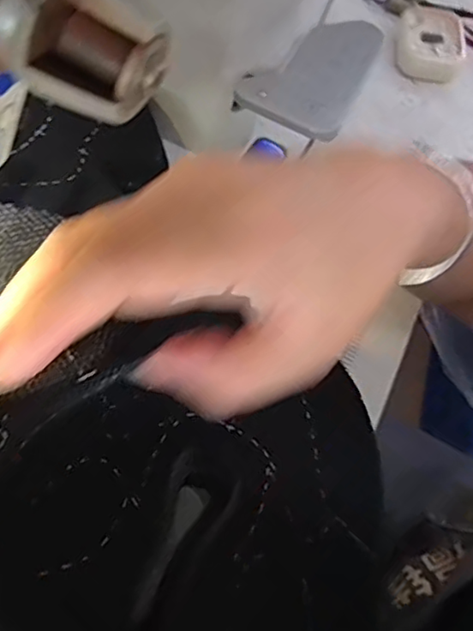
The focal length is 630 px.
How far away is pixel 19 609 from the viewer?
0.268 m

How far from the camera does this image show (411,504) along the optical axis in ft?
1.733

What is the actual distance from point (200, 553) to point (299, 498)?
0.177ft

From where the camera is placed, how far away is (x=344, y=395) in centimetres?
36.0

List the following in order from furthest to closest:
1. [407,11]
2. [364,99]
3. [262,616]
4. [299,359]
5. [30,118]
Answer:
1. [407,11]
2. [364,99]
3. [30,118]
4. [262,616]
5. [299,359]

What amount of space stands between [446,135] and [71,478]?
38.2 centimetres

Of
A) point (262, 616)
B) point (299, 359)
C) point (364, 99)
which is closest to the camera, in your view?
point (299, 359)

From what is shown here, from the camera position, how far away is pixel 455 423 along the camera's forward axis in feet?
3.134

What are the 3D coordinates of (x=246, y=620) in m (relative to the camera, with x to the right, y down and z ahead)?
(0.003, 0.131, 0.301)

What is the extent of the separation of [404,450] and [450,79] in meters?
0.303

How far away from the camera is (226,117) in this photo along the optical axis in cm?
42.3

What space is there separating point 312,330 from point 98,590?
7.00 inches

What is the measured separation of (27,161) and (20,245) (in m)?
0.166

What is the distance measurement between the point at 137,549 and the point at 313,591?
82 millimetres

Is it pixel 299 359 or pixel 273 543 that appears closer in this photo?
pixel 299 359

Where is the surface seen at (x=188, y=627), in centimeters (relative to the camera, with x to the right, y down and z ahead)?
(-2.2, 13.2, 29.6)

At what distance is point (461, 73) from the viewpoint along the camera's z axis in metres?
0.511

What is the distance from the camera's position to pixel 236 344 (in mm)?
193

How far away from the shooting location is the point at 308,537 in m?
0.318

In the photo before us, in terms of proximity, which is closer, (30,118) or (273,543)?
(273,543)

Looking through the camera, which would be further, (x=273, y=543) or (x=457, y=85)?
(x=457, y=85)

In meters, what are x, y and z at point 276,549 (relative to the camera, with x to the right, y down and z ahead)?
(0.018, 0.106, 0.314)

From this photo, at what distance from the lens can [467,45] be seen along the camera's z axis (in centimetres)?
53.4
